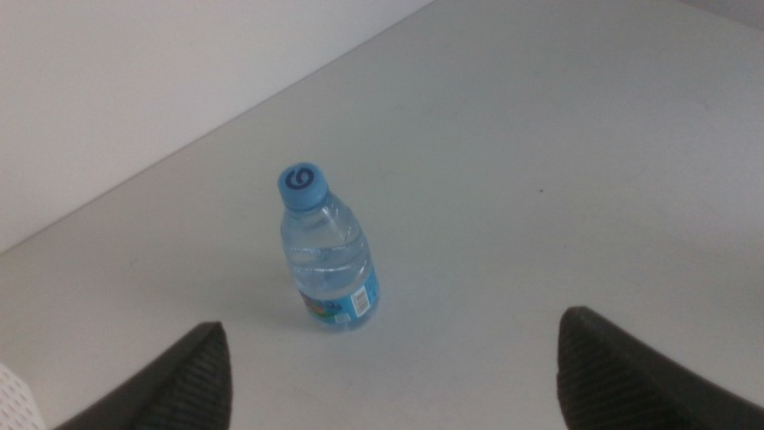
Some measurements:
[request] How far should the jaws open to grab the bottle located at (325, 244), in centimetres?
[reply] 5.8
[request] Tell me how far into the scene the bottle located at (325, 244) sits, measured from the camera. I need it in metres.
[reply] 0.375
